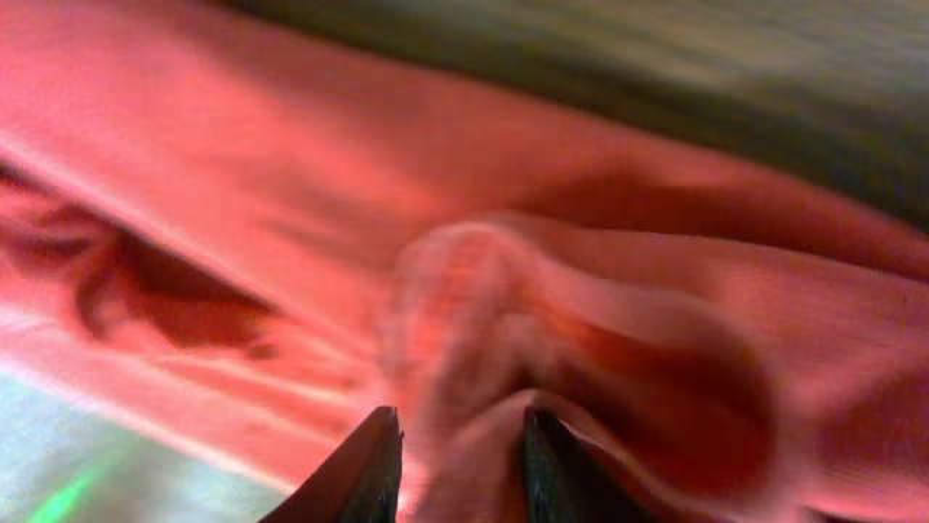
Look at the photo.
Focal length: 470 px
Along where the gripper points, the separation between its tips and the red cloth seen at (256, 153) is 1.7cm.
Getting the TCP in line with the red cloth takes 3.8cm left and 5.3cm up.
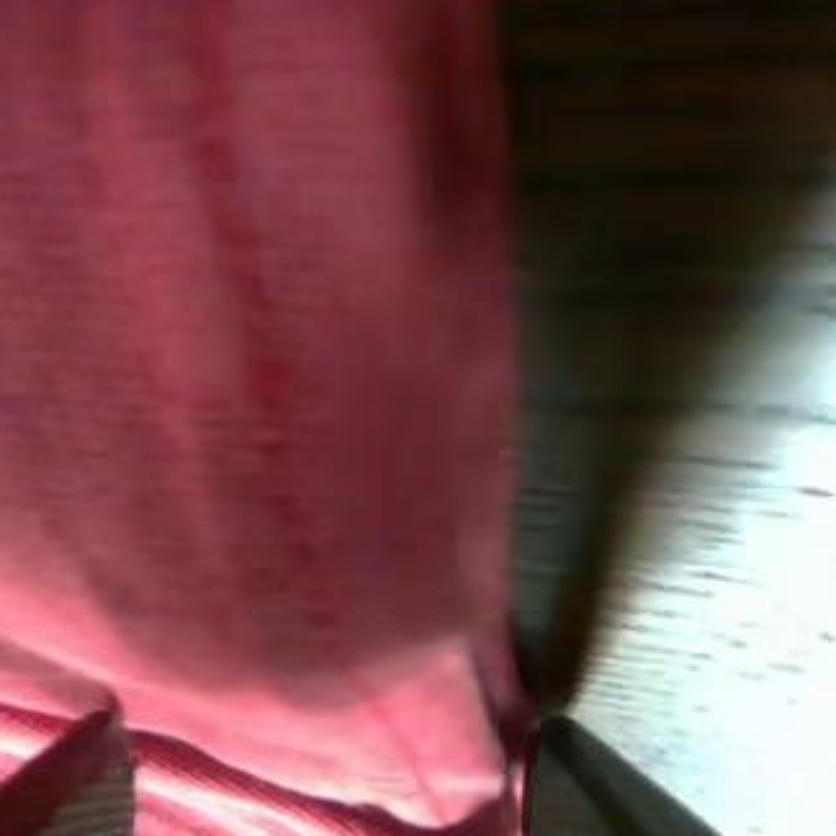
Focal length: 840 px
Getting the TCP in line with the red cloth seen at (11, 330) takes 2.2cm left and 5.4cm up.
